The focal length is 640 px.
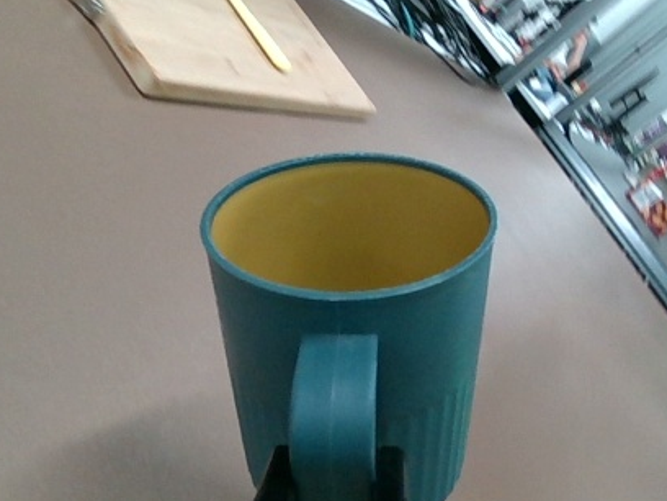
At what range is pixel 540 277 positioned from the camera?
2.669 ft

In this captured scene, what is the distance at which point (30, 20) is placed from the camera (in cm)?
37.1

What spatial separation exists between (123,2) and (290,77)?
16.5 centimetres

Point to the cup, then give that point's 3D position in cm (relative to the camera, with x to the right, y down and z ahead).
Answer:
[350, 272], at (0.6, 0.7, 21.3)

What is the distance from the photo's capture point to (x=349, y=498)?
0.14 meters

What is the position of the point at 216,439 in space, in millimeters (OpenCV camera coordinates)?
(-51, 83, 282)

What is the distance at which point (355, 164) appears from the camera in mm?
201

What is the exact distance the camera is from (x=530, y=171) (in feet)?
4.01

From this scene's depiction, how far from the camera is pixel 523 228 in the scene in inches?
35.69

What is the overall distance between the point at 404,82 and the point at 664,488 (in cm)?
62.1

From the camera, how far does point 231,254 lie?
0.585ft

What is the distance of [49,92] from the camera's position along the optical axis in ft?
1.13

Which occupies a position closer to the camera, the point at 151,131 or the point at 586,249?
the point at 151,131

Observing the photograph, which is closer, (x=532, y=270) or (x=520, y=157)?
(x=532, y=270)

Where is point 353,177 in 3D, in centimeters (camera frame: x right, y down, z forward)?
(0.7, -2.3, 20.2)

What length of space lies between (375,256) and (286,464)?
81mm

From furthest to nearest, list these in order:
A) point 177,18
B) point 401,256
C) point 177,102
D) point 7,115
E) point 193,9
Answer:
point 193,9, point 177,18, point 177,102, point 7,115, point 401,256

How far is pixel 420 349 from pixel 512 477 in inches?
13.47
